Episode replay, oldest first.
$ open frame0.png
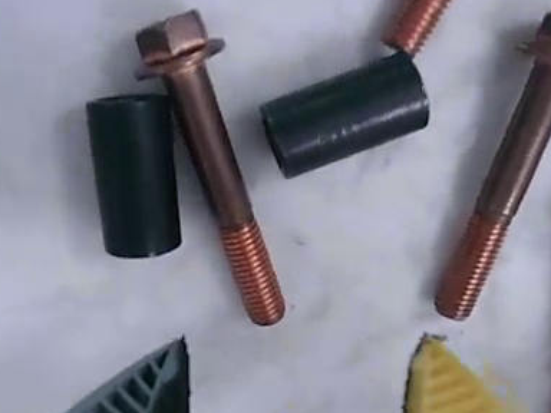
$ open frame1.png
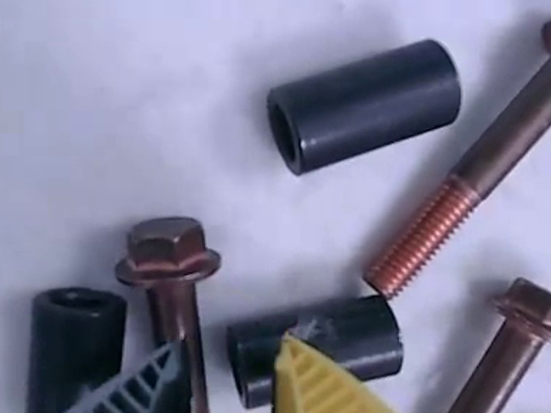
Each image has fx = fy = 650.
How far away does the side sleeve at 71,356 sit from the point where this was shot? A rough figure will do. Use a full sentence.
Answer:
The camera is separated from the side sleeve at 71,356 by 12 centimetres.
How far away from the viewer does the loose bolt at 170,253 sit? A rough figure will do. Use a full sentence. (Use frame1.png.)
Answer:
Relative to the camera, the loose bolt at 170,253 sits at a depth of 12 centimetres.
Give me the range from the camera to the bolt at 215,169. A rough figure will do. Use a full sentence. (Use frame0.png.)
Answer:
The depth at the bolt at 215,169 is 15 centimetres.
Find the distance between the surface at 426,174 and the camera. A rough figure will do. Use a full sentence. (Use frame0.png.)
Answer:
The depth of the surface at 426,174 is 17 centimetres.
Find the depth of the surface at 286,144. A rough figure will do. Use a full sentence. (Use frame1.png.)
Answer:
The surface at 286,144 appears at a camera distance of 13 centimetres.
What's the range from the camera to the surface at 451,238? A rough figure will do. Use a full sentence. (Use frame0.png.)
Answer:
The surface at 451,238 has a depth from the camera of 17 centimetres.
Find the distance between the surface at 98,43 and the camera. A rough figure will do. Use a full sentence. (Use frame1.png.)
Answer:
Seen from the camera, the surface at 98,43 lies at a depth of 13 centimetres.
